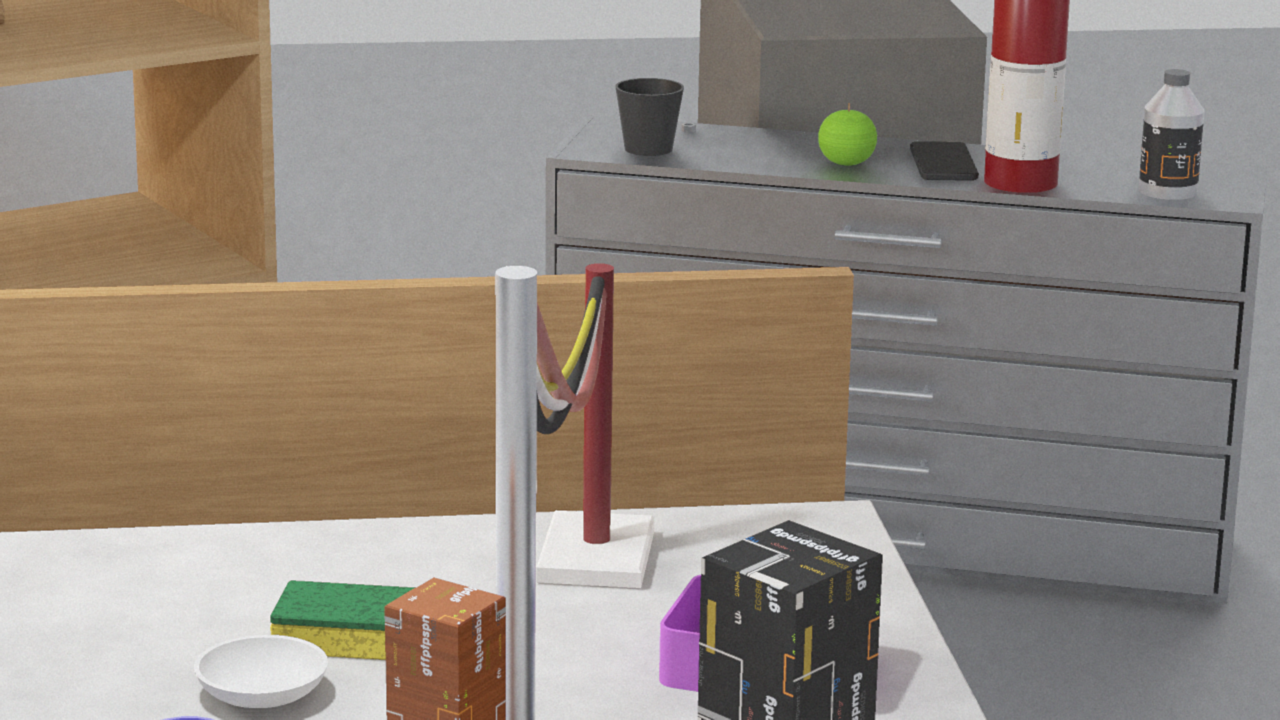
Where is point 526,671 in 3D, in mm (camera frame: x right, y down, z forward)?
(-61, 168, 1597)

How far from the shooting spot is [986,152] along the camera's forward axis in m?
3.521

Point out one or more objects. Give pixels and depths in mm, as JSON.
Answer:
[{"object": "sponge", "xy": [336, 616], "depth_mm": 1868}]

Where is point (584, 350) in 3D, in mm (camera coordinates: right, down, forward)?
(-35, -6, 1859)

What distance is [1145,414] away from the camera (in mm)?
3530

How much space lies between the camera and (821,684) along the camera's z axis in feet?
5.044

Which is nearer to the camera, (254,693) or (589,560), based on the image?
(254,693)

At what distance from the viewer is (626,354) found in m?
2.217

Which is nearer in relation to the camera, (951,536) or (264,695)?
(264,695)

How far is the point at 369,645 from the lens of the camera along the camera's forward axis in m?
1.866

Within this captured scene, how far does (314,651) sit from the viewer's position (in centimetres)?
183.7

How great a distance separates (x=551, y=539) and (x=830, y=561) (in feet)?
1.655

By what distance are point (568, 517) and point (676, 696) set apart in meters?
0.256

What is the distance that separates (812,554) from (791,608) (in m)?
0.049

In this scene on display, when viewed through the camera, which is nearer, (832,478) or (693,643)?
(693,643)

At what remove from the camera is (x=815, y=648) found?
60.06 inches

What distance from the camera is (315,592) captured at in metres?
1.902

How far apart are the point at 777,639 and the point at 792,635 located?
11mm
